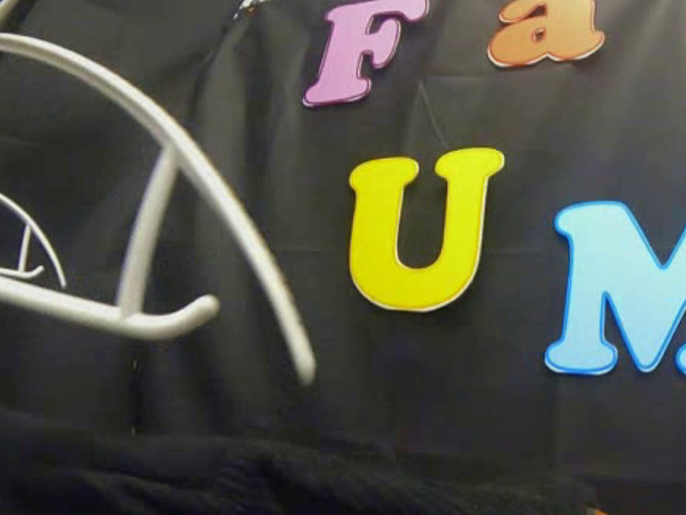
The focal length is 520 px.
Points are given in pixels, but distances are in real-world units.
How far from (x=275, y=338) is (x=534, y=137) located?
615 mm

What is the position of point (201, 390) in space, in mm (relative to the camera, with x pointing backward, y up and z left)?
(-1004, -289, 318)

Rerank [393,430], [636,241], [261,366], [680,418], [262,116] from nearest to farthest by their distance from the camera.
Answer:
[680,418]
[636,241]
[393,430]
[261,366]
[262,116]

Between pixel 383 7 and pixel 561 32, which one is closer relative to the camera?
pixel 561 32

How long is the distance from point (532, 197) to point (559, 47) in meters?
0.359

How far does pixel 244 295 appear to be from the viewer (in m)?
1.004

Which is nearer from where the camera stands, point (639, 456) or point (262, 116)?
point (639, 456)

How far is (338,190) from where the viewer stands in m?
0.969

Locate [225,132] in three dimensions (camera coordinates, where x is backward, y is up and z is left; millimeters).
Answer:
(-1158, 325, 305)

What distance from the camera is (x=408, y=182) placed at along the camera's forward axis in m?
0.887

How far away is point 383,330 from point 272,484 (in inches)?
26.81

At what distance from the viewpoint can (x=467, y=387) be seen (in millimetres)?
729

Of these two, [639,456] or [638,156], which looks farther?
[638,156]

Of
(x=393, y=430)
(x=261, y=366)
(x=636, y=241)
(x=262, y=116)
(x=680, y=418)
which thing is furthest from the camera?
(x=262, y=116)

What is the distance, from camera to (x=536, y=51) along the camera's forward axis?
2.753ft

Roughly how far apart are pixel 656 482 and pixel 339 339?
22.75 inches

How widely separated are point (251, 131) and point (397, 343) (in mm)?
684

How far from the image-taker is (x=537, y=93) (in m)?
0.808

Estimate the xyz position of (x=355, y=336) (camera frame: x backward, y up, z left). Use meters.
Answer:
(-0.860, -0.151, -0.019)

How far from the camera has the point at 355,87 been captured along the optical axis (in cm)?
103.6

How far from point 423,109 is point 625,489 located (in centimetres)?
82.8

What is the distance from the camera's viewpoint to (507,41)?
2.893ft

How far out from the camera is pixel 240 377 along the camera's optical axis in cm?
96.3
